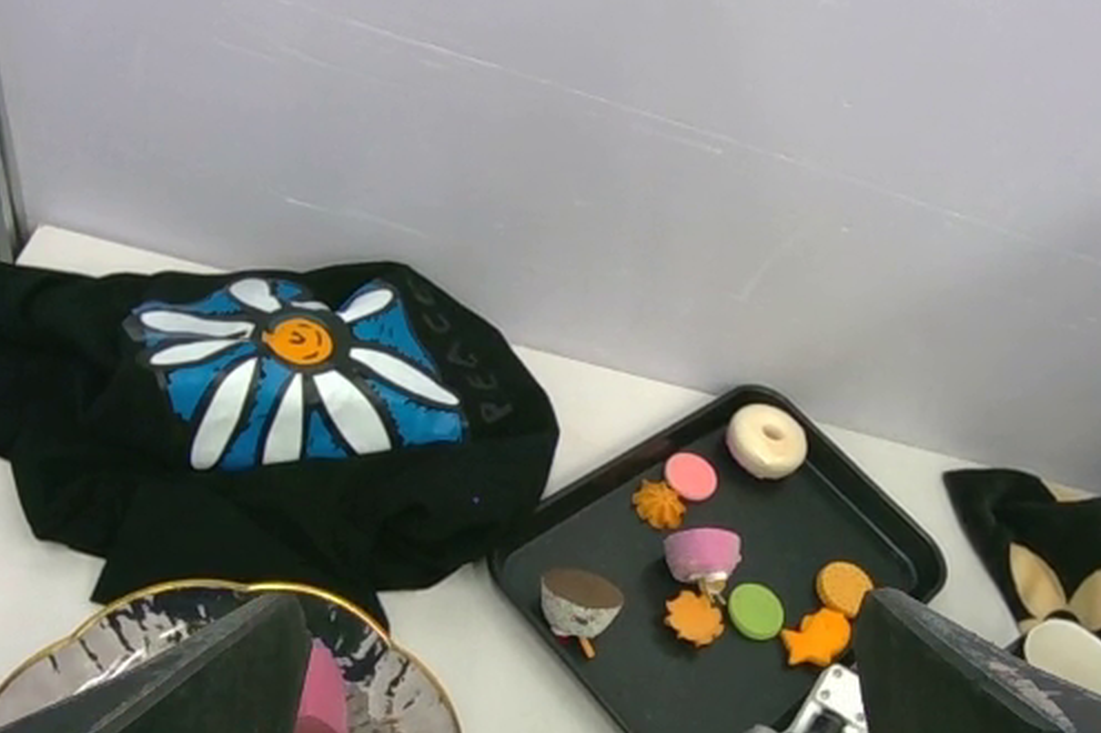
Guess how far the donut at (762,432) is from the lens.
796 mm or so.

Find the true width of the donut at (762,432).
That'd be about 68 mm.

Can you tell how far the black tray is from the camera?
668 mm, roughly.

